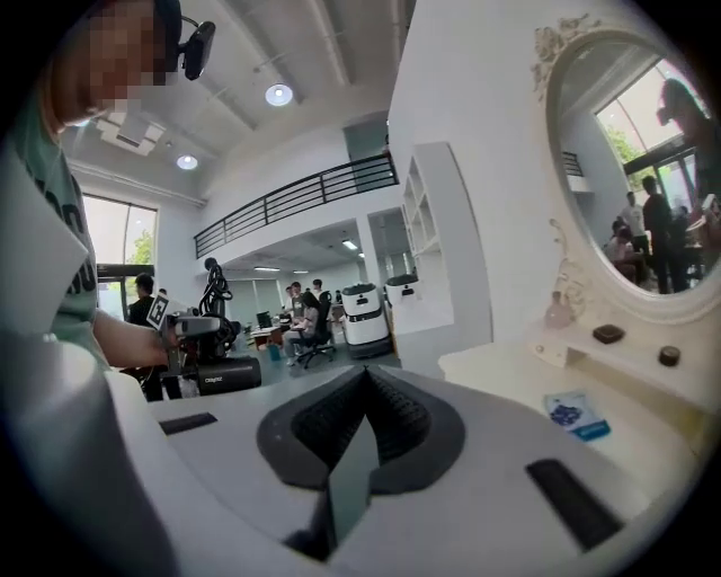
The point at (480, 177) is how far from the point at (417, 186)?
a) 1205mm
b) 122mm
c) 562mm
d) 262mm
c)

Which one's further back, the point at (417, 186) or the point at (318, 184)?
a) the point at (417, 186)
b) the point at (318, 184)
b)

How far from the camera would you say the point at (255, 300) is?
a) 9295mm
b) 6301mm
b)

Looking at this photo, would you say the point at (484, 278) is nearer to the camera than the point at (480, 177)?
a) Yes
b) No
b)

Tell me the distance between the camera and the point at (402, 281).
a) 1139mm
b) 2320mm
b)

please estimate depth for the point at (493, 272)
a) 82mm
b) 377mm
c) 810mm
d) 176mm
c)

